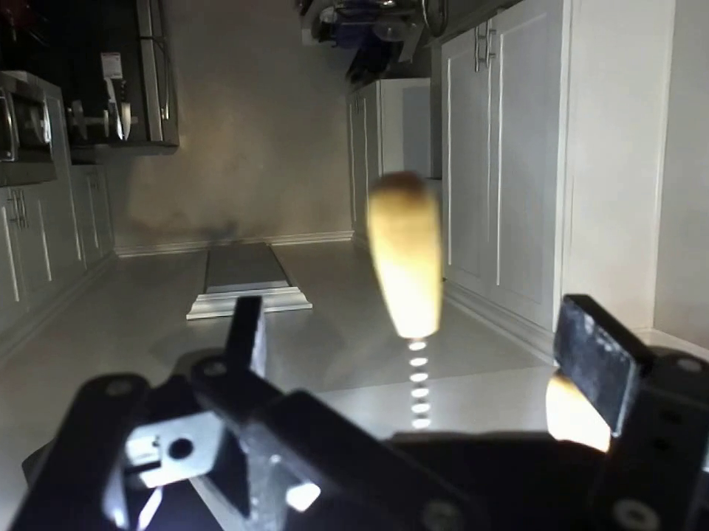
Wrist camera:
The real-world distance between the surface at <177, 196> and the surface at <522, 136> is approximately 2.47 metres.
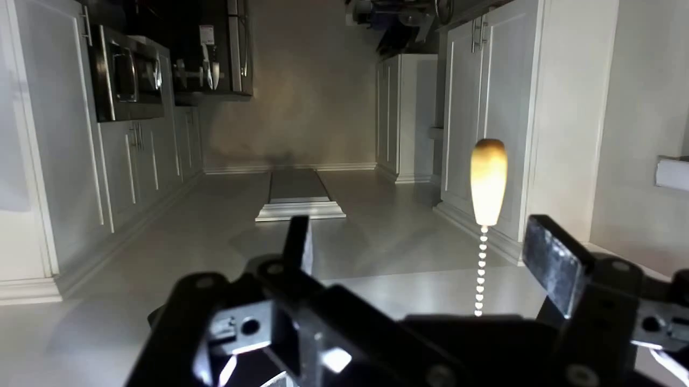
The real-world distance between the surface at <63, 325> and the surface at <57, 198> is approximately 0.45 metres.
